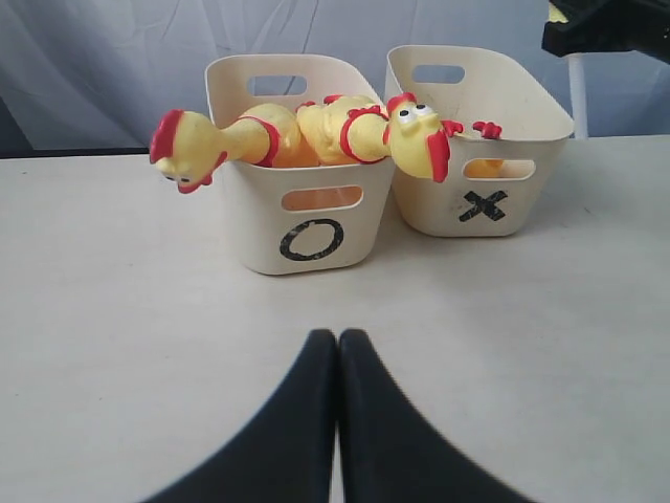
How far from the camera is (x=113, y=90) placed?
2.767ft

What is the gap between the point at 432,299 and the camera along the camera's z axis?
1.764 feet

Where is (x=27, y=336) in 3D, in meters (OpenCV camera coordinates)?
(-0.269, 0.096, 0.458)

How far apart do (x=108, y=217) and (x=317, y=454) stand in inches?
22.67

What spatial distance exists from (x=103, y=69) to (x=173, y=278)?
0.45 metres

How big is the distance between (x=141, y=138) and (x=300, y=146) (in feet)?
1.84

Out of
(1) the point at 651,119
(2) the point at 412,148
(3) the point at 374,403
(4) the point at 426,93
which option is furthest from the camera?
(1) the point at 651,119

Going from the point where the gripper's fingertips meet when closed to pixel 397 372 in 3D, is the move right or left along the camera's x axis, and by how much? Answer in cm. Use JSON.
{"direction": "right", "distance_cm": 5.6}

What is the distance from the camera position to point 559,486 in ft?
1.32

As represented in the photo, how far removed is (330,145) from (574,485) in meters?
0.34

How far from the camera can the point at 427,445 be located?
72 mm

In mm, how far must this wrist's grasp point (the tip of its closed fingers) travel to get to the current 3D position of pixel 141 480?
328

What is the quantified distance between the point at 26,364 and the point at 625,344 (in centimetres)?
55.3

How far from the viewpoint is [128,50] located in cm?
76.9

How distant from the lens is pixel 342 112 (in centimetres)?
45.8

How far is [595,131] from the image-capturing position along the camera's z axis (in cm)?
98.1

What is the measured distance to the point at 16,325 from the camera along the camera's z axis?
18.33 inches

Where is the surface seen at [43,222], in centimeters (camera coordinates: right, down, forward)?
(-31.8, -0.5, 57.0)

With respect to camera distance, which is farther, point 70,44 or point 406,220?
point 70,44

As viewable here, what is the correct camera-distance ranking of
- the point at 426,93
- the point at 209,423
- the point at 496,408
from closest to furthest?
the point at 209,423
the point at 496,408
the point at 426,93

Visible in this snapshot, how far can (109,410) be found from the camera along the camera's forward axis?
1.356 ft

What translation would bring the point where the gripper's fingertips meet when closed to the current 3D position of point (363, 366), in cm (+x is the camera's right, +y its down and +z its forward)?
(0.4, -0.6, -2.3)

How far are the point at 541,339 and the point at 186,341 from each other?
1.120 feet

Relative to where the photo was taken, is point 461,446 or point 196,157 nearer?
point 196,157

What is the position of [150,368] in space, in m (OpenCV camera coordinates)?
(-0.157, 0.121, 0.445)

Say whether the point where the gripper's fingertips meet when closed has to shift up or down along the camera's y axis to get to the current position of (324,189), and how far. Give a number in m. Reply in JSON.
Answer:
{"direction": "up", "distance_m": 0.066}
